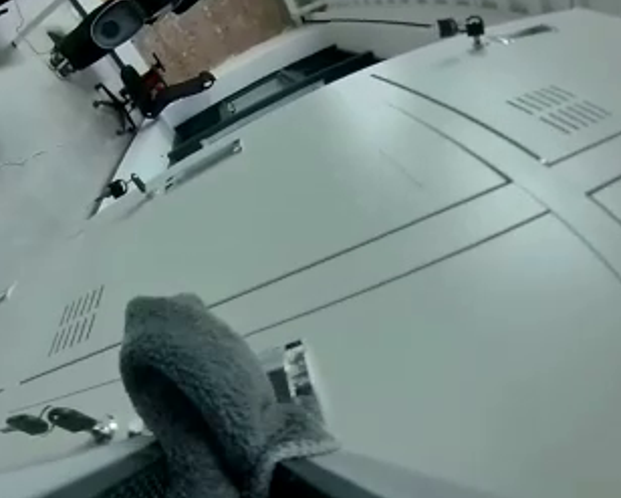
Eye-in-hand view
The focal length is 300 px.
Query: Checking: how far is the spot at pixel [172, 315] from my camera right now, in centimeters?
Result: 8.7cm
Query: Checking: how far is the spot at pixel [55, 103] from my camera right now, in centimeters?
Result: 180.0cm
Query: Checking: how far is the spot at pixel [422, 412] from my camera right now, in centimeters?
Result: 10.8cm
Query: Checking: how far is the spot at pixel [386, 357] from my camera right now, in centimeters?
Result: 12.8cm
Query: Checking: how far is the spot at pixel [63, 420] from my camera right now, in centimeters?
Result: 11.0cm
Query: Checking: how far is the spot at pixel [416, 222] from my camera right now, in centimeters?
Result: 18.1cm
